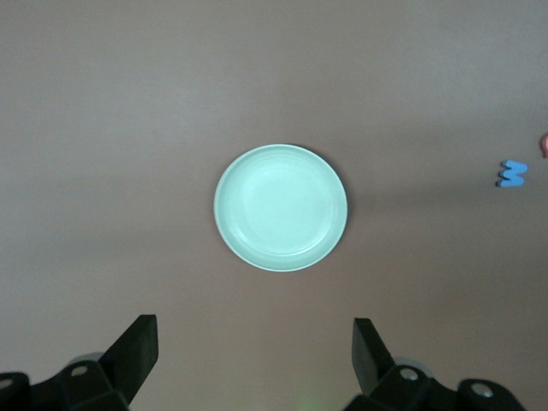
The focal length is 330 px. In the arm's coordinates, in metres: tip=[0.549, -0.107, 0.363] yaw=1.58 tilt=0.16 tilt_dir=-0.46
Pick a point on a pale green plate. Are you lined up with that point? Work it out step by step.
Pale green plate: at (280, 205)
Where the gripper would land: (286, 196)
Error right in the picture: about -0.010 m
Error up in the picture: about -0.015 m
Picture right, in the arm's axes = (cos(yaw), sin(yaw)) = (cos(1.58), sin(1.58)) = (-0.009, 1.000)
Picture up, in the arm's axes = (-sin(yaw), cos(yaw)) = (-1.000, -0.009)
Move = error right * picture right + error up * picture up = -0.010 * (-0.009, 1.000) + (-0.015) * (-1.000, -0.009) = (0.015, -0.010) m
Goal = tip + move = (0.549, -0.107) + (0.015, -0.010) = (0.564, -0.117) m
Length of the move = sqrt(0.015^2 + (-0.010)^2) = 0.018 m
Lined up (within 0.02 m)? 0.018 < 0.02, so yes
